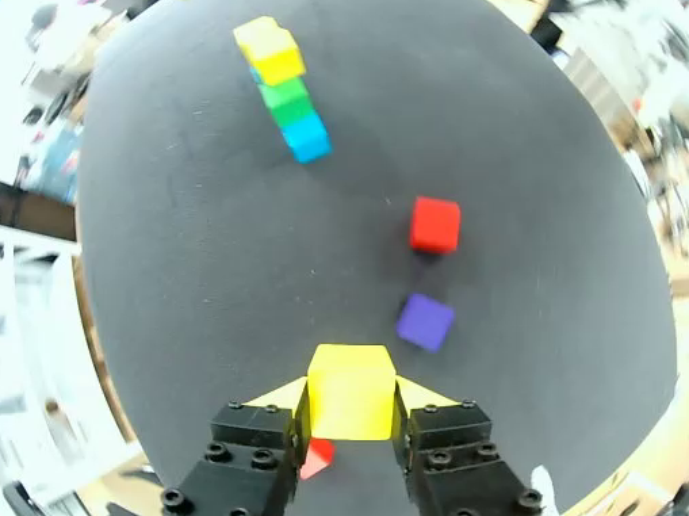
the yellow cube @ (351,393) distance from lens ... 90 millimeters.
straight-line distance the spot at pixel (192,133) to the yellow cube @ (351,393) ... 302 millimeters.
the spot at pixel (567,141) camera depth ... 218 millimeters.
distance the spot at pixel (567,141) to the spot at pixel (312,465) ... 395 millimeters.
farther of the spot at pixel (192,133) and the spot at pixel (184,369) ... The spot at pixel (192,133).
